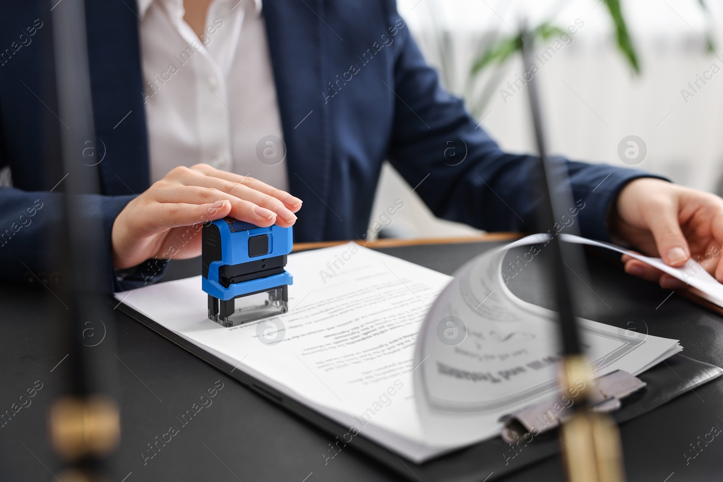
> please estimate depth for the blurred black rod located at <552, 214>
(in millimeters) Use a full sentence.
The distance between the lens and the blurred black rod located at <552, 214> is 312 millimeters.
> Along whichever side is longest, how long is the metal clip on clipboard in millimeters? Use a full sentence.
Measured end to end, the metal clip on clipboard is approximately 83 millimeters.
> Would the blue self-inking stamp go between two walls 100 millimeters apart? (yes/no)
yes
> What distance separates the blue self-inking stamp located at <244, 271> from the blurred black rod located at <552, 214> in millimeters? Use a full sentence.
The distance of the blue self-inking stamp located at <244, 271> from the blurred black rod located at <552, 214> is about 254 millimeters.
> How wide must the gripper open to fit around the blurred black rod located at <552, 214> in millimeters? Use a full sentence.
Width-wise, the blurred black rod located at <552, 214> comes in at 11 millimeters.
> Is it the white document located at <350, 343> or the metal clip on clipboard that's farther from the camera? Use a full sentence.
Of the white document located at <350, 343> and the metal clip on clipboard, the one with the larger depth is the white document.
